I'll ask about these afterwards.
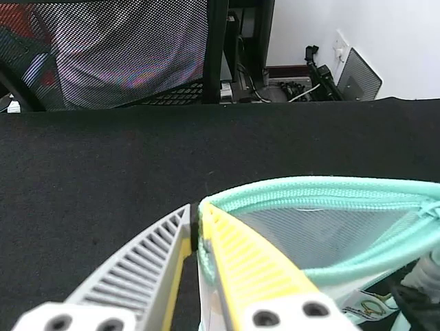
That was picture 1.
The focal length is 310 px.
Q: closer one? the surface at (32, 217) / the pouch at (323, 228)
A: The pouch at (323, 228).
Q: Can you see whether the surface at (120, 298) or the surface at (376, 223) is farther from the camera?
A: The surface at (376, 223).
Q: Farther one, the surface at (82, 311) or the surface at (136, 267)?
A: The surface at (136, 267).
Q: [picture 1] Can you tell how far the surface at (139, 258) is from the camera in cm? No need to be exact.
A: 10 centimeters.
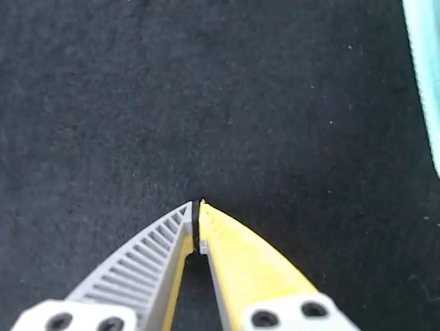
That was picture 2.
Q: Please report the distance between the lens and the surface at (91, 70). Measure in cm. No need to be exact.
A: 16 centimeters.
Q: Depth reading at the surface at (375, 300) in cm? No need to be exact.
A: 15 centimeters.
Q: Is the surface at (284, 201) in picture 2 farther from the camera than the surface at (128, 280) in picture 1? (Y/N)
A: Y.
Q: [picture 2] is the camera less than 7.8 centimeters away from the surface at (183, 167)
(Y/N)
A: N.
